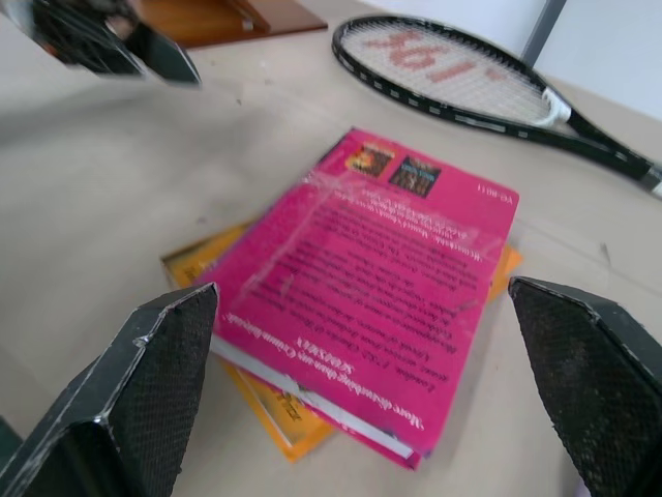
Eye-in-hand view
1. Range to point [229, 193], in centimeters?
roughly 36.6 cm
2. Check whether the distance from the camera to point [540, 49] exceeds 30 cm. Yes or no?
yes
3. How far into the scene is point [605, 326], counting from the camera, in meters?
roughly 0.069 m
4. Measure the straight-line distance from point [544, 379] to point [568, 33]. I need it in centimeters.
roughly 94.9 cm
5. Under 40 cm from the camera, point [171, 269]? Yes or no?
yes
